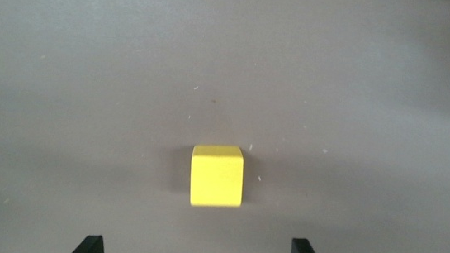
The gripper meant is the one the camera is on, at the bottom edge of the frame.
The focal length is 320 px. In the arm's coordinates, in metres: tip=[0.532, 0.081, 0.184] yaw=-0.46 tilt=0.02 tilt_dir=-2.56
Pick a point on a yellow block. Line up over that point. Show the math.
Yellow block: at (216, 165)
Spot straight below the gripper: (210, 172)
Gap right in the picture ~ 0.005 m
Gap up in the picture ~ 0.007 m
Picture right, in the arm's axes = (cos(yaw), sin(yaw)) = (cos(-0.46), sin(-0.46)) = (0.896, -0.444)
Picture up, in the arm's axes = (-sin(yaw), cos(yaw)) = (0.444, 0.896)
Move = gap right * picture right + gap up * picture up = 0.005 * (0.896, -0.444) + 0.007 * (0.444, 0.896) = (0.008, 0.004) m
Goal = tip + move = (0.532, 0.081) + (0.008, 0.004) = (0.540, 0.085) m
Distance to move = sqrt(0.008**2 + 0.004**2) = 0.009 m
Lined up already (within 0.02 m)? 0.009 < 0.02, so yes
